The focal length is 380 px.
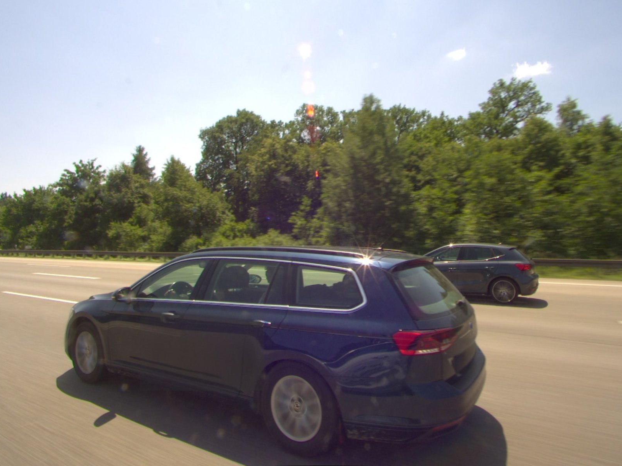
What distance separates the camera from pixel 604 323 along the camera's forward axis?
6973 millimetres

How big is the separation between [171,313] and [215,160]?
179ft

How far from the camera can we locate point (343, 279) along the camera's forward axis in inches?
141

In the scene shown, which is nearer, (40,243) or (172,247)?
(172,247)

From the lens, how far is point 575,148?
31696 millimetres

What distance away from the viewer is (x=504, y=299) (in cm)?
998

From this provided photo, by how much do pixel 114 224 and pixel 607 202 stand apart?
4350cm

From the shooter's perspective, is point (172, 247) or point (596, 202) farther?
point (172, 247)

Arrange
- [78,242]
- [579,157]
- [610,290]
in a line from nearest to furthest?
[610,290] → [579,157] → [78,242]

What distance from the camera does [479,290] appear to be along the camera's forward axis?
2383 mm

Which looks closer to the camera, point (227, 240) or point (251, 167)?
point (227, 240)

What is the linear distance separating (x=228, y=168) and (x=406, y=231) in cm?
3896

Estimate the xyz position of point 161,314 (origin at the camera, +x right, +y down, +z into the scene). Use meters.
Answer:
(-1.34, 0.71, 3.46)

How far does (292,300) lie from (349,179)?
25.3 meters

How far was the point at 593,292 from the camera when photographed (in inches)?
448

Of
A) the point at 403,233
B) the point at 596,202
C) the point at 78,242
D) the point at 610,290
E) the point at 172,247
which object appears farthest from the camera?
the point at 78,242

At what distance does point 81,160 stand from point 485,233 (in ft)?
181

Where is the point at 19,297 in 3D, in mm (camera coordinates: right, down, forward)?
(-8129, 1742, 10824)

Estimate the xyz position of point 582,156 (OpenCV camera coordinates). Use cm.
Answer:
(2221, -601, 3075)

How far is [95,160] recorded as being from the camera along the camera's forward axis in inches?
2215

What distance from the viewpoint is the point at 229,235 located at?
3871 centimetres

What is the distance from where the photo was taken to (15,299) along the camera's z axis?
10494 millimetres

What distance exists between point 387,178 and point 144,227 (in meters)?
30.8
